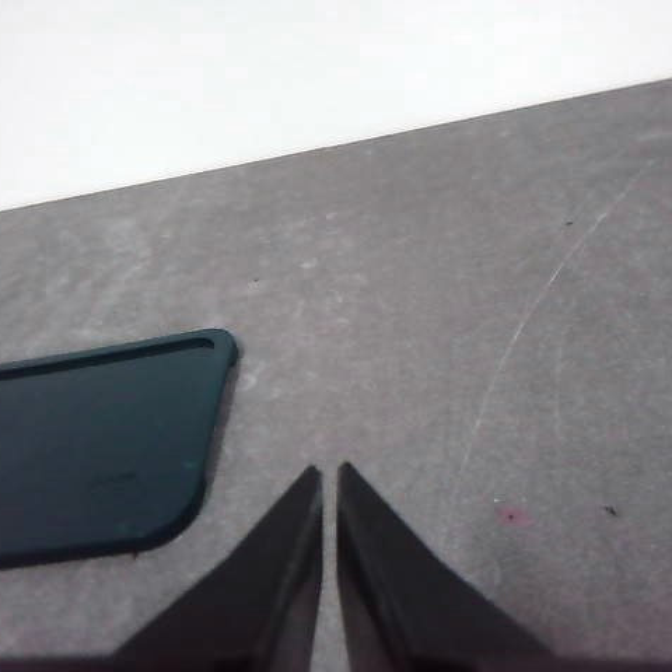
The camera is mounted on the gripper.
**camera to the dark tray at column 37, row 454 distance pls**
339mm

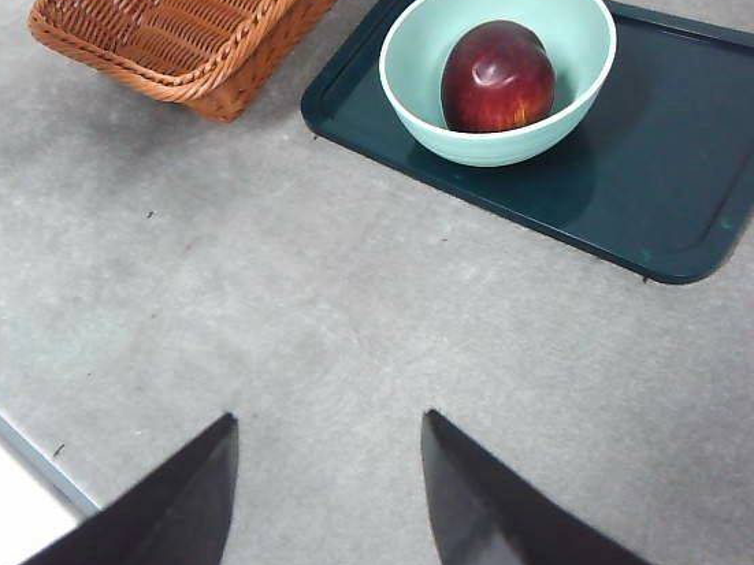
**camera to the green bowl at column 415, row 99 distance pls**
363mm

